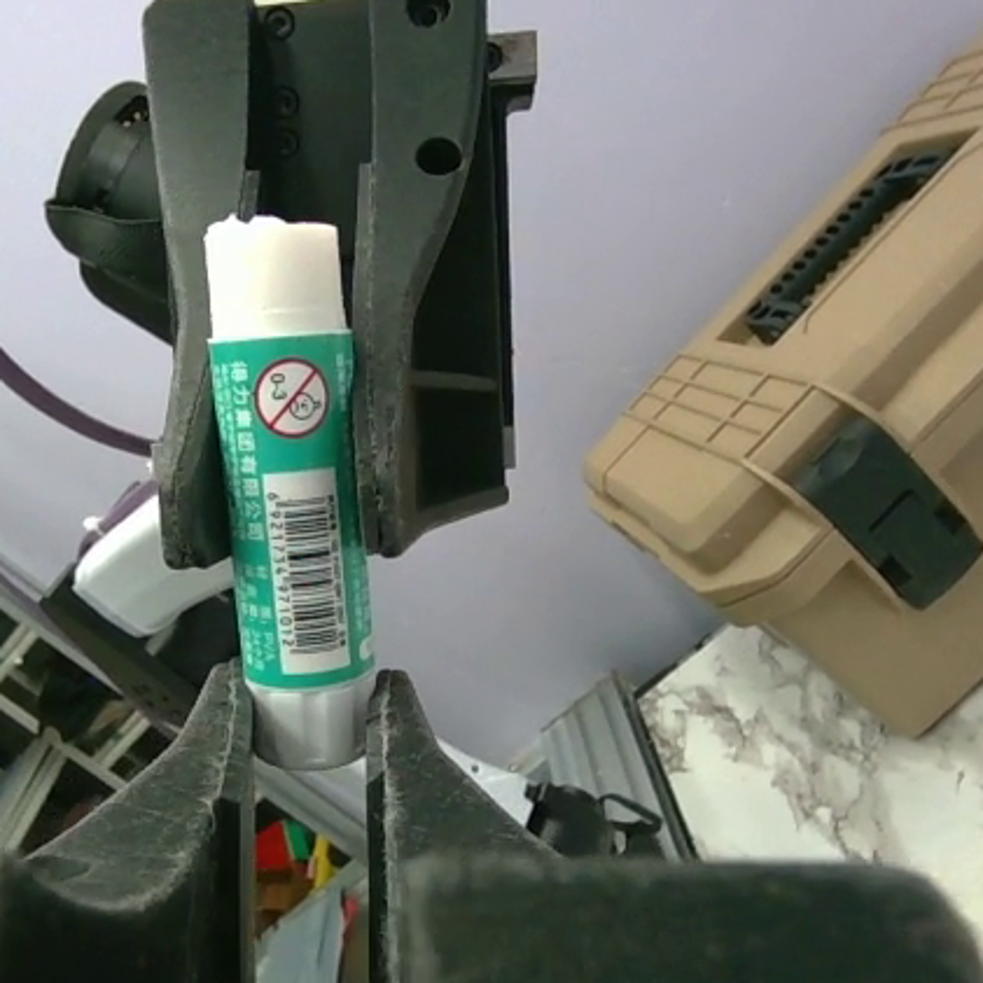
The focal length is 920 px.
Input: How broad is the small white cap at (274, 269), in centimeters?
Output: 1.7
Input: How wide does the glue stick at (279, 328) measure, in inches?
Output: 0.6
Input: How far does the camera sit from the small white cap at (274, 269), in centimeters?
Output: 11.2
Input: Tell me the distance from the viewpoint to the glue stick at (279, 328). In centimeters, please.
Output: 11.2
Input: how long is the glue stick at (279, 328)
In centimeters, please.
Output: 7.2
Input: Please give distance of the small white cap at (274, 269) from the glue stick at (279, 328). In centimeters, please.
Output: 0.7
